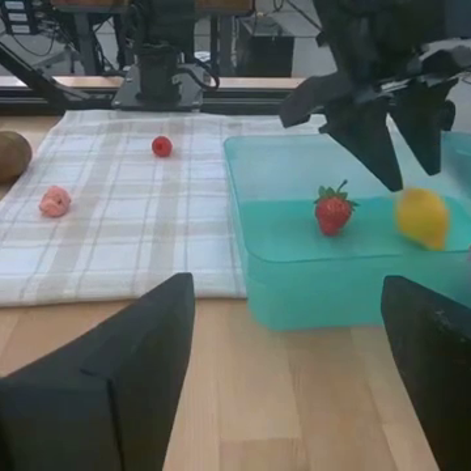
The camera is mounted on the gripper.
Which way, up or down in the image, would the small red cherry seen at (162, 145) have to slide to end up at the teal tupperware?
down
What displacement of the strawberry seen at (334, 207), in camera-frame left/right, up/down and forward/back, would make it coincide with the small red cherry seen at (162, 145)? (Unit: cm)
left by 17cm, up by 8cm and forward by 12cm
To get the teal tupperware over to the small red cherry, would it have to go right or left in the image?
left
Depth relative to the camera, the teal tupperware vs the small red cherry: closer or farther?
closer
